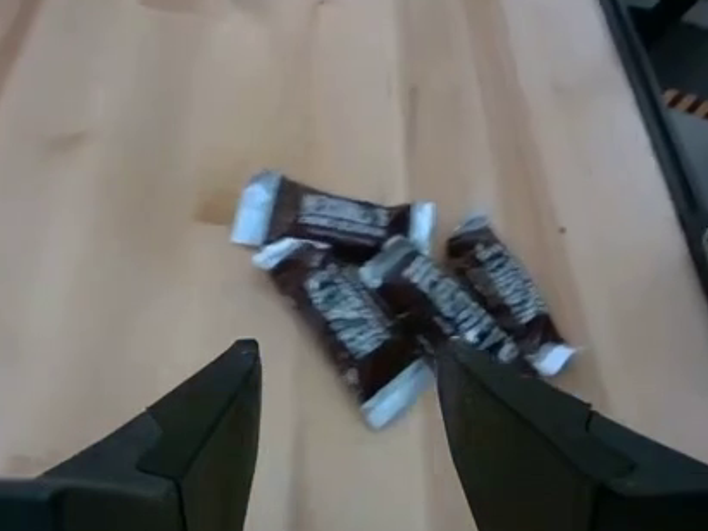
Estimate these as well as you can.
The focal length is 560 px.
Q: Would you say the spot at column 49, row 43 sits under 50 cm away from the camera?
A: Yes
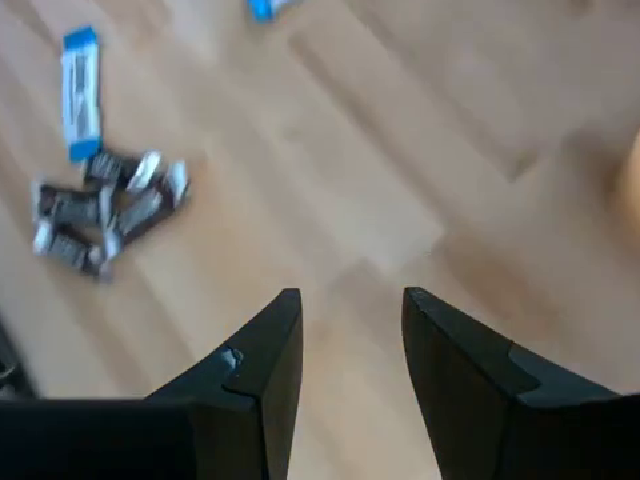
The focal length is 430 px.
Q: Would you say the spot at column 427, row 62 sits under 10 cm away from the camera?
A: No
